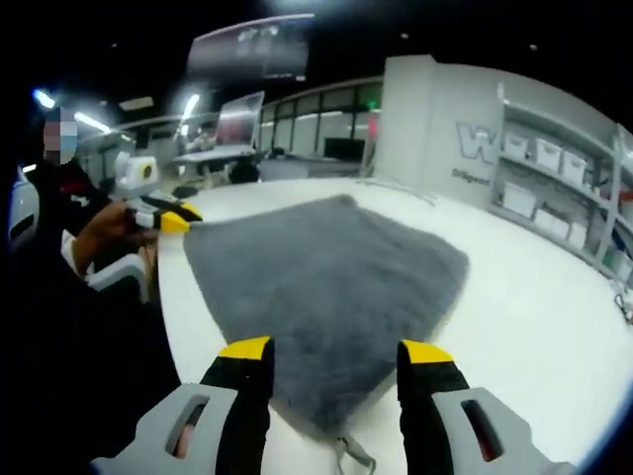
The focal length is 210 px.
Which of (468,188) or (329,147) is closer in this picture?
(468,188)

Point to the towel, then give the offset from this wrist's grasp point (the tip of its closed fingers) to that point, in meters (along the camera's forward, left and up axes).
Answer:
(326, 267), offset (0.115, 0.014, 0.030)

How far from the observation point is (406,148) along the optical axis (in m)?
2.466

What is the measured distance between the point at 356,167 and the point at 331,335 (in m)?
2.915

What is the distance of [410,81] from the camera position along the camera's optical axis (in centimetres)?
203.9

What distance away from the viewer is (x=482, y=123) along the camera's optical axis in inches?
68.95

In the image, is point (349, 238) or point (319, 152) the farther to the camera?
point (319, 152)

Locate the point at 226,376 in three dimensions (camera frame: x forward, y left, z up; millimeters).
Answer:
(65, 41, -52)

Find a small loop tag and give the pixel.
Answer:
[354, 454]

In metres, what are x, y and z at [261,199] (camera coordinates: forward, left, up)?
(0.549, 0.187, 0.129)

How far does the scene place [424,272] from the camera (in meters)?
0.257

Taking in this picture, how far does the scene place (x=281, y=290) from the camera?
0.202 meters

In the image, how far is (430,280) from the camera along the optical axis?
0.798 feet

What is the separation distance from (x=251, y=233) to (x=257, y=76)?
723 millimetres

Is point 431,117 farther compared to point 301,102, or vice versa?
point 301,102

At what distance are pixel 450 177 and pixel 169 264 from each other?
2.887 metres

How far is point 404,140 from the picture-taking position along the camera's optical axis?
2433 millimetres

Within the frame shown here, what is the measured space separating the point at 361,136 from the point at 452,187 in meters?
2.079

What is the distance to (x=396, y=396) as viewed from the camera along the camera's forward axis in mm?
113
